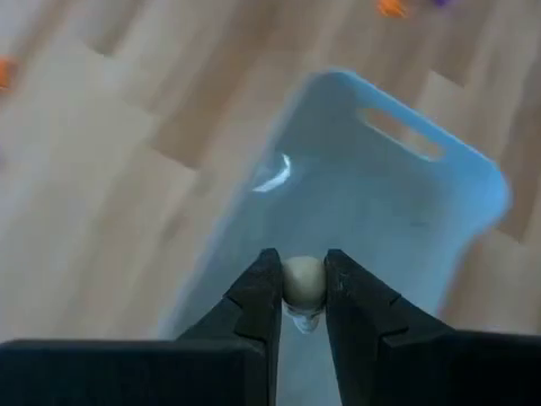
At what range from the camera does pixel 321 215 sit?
0.27m

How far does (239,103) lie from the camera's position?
274mm

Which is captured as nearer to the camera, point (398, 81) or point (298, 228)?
point (298, 228)

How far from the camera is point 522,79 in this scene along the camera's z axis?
1.087 feet

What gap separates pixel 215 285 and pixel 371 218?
12.5 cm

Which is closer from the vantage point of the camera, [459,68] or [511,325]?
[511,325]

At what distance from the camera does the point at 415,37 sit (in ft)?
1.03

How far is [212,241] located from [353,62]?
0.18 metres

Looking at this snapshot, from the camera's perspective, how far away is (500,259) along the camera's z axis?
0.30 meters

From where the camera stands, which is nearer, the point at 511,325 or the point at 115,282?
the point at 115,282

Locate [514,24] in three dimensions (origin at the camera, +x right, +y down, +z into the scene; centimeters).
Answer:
(22.8, -16.7, 34.0)

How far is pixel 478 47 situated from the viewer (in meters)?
0.33

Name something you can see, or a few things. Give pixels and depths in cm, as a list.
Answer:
- small pale beige trinket (302, 280): 9.7 cm

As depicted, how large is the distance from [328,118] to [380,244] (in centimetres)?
10.3

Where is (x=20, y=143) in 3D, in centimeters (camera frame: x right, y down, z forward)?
(-16.6, -3.9, 24.0)

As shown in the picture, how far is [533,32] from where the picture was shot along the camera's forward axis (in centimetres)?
34.3

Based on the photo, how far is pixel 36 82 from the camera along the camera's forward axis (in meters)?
0.25
